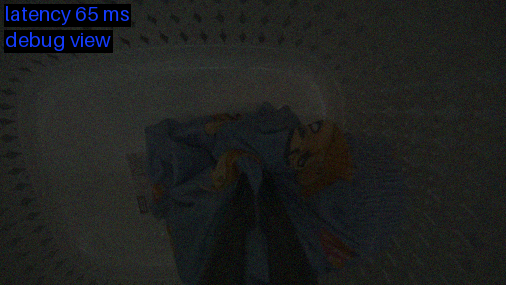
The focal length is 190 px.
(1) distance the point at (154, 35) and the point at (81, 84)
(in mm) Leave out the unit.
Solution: 58
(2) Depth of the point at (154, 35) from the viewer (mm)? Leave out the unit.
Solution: 120
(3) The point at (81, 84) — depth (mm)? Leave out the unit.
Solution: 122
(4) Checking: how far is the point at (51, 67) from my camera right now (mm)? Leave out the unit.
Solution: 116
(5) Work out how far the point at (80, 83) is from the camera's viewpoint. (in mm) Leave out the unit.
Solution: 122
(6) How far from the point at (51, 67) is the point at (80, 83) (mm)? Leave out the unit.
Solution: 19
